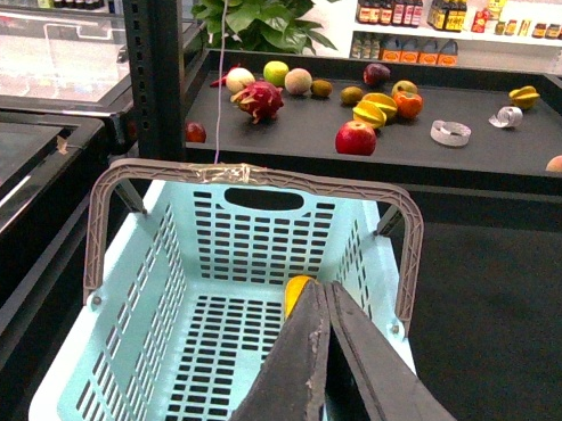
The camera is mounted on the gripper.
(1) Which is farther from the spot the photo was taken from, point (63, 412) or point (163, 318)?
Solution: My answer is point (163, 318).
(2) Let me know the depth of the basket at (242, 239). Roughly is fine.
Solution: Its depth is about 67 cm.
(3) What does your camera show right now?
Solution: Your gripper is over a pale mint-coloured basket with a yellow object inside, in front of a dark counter scattered with fruit and shelves of bottles and jars.
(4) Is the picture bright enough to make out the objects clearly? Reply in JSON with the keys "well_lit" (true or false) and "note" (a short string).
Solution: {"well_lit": true, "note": "The scene is bright enough for the objects to be seen clearly."}
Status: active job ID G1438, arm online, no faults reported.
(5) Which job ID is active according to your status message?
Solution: G1438
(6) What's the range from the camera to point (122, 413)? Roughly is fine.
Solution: Maybe 44 cm.
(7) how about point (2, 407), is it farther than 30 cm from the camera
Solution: Yes.
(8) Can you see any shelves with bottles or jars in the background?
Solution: Yes, there are shelves holding bottles and jars in the background.
